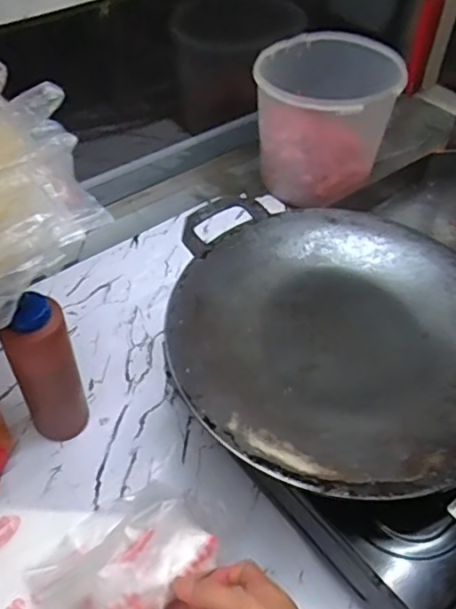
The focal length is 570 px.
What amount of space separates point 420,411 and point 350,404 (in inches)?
2.46

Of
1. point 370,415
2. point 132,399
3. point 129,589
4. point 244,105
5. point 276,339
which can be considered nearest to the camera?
point 129,589

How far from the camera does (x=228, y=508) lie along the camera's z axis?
550mm

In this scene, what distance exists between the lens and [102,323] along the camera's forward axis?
708 millimetres

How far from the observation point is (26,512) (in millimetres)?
539

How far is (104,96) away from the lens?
3.252ft

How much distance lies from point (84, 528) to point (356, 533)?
25.3 cm

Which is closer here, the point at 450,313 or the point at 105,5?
the point at 450,313

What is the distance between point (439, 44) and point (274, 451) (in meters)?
0.885

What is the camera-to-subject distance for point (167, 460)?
0.588m

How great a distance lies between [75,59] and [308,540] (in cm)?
82.8

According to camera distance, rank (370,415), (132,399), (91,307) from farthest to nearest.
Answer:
(91,307) → (132,399) → (370,415)

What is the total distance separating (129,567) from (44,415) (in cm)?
18.1

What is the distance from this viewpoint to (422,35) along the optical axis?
104.1 cm

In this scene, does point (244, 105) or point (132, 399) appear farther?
point (244, 105)

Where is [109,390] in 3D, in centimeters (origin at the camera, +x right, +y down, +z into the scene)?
(-13.6, 9.9, 64.7)

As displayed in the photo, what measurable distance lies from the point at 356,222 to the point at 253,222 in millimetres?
115

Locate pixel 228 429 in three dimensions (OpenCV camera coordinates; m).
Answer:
(0.001, 0.104, 0.465)

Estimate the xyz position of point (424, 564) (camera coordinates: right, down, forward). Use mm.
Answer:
(155, 206, 444)

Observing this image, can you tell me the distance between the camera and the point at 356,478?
0.440 metres

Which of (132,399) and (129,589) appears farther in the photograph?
(132,399)

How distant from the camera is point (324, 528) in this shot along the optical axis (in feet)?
1.572

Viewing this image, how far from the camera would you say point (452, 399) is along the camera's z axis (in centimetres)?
50.4
